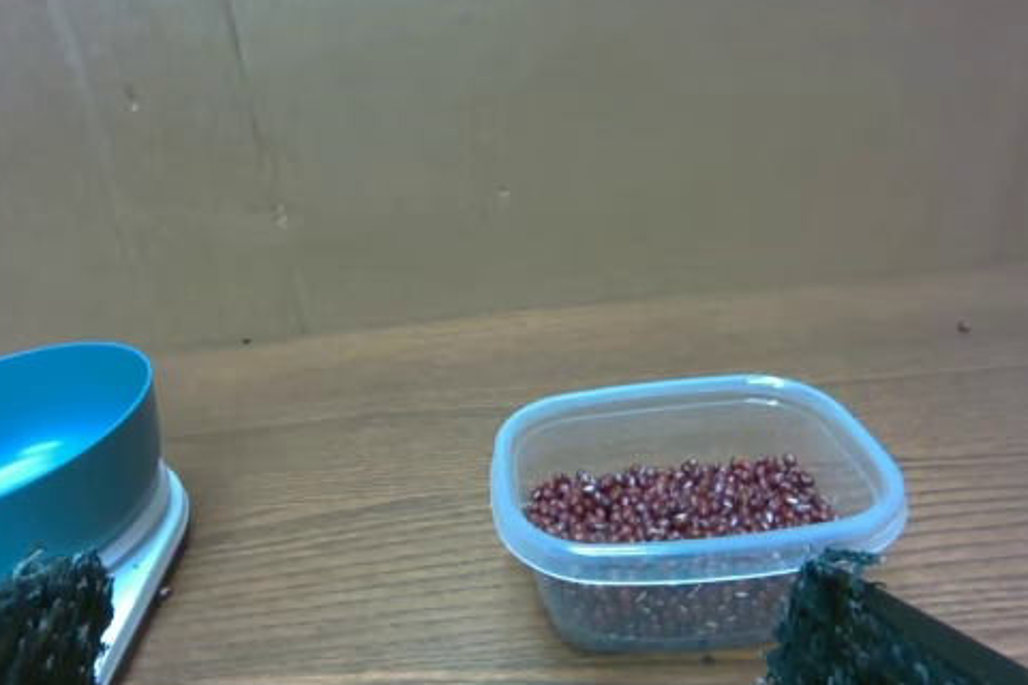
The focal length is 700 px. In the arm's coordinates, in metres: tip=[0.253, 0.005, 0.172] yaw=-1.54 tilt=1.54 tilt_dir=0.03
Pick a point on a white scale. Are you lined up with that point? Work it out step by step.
White scale: at (138, 555)
Going straight down, the gripper lands: below the picture
Offset right in the picture ≈ -0.186 m
Offset up in the picture ≈ 0.203 m
Picture right, in the arm's axes = (cos(yaw), sin(yaw)) = (cos(-1.54), sin(-1.54)) = (0.031, -1.000)
Picture up, in the arm's axes = (-sin(yaw), cos(yaw)) = (1.000, 0.031)
Move = offset right * picture right + offset up * picture up = -0.186 * (0.031, -1.000) + 0.203 * (1.000, 0.031) = (0.197, 0.192) m
New position = tip + move = (0.253, 0.005) + (0.197, 0.192) = (0.450, 0.197) m
Length of the move = sqrt(0.197^2 + 0.192^2) = 0.275 m
Lined up (within 0.02 m)? 0.275 >= 0.02, so no
